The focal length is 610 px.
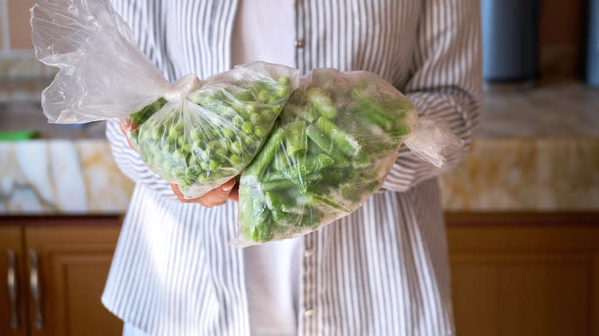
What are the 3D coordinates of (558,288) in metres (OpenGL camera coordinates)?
(0.56, -0.26, -1.30)

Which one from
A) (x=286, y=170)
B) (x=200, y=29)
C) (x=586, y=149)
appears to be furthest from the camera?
(x=586, y=149)

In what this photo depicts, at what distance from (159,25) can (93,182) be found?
2.07 ft

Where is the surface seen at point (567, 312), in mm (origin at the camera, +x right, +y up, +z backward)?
(579, -313, -1314)

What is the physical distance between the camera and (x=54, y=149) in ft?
4.10

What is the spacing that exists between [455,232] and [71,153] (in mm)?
818

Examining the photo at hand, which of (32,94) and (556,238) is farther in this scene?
(32,94)

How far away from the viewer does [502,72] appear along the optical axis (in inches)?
68.4

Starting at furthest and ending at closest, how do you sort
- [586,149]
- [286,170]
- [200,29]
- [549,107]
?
[549,107] → [586,149] → [200,29] → [286,170]

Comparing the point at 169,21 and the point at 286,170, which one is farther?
the point at 169,21

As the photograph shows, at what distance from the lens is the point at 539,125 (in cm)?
135

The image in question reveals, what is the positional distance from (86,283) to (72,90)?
0.86 metres

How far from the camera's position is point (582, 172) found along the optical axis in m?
1.23

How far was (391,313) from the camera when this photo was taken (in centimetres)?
75

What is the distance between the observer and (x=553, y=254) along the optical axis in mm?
1289

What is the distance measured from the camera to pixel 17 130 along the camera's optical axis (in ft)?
4.58

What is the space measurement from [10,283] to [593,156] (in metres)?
1.24

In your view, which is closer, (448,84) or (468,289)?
(448,84)

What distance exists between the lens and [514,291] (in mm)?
1312

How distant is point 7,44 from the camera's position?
5.79 ft

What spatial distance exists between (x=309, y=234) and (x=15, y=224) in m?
0.86

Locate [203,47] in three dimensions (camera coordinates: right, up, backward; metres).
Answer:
(-0.11, 0.14, -0.70)

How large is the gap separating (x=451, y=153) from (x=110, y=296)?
48 centimetres
